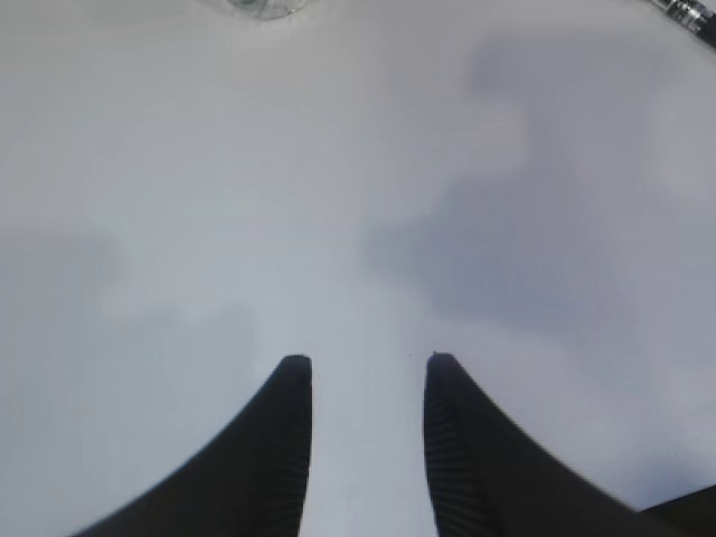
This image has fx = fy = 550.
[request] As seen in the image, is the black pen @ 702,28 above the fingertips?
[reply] Yes.
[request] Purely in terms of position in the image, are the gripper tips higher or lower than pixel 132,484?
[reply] Higher.
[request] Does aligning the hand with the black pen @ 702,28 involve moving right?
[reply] Yes.
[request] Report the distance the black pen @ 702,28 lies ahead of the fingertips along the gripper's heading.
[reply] 19.1 cm.
